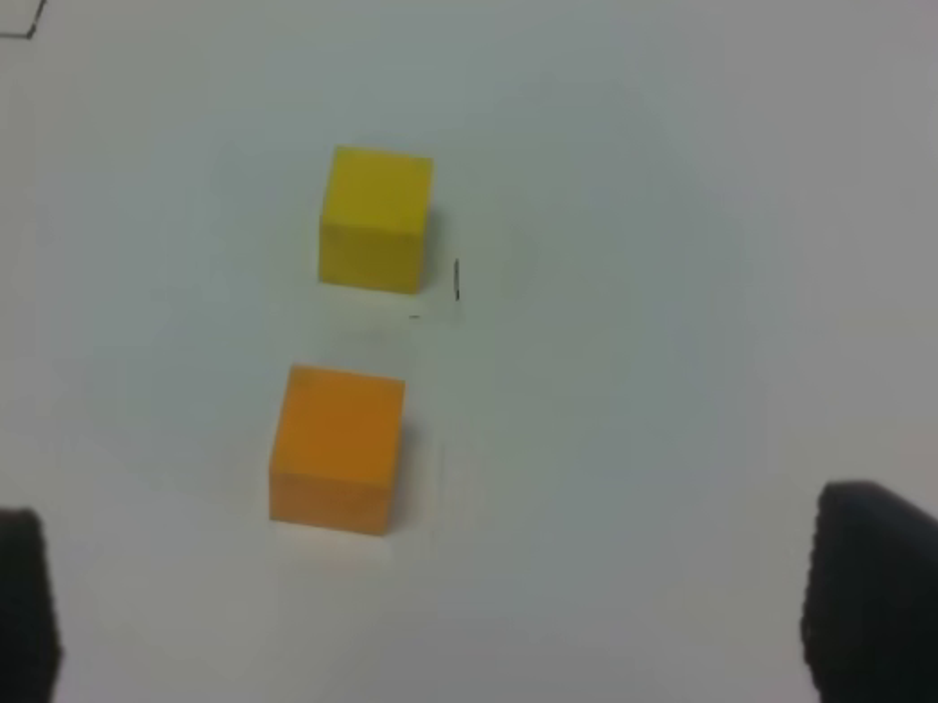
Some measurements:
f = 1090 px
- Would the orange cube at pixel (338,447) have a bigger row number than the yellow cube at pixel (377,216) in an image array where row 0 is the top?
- Yes.
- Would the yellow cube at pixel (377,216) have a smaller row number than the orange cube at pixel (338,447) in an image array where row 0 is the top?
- Yes.
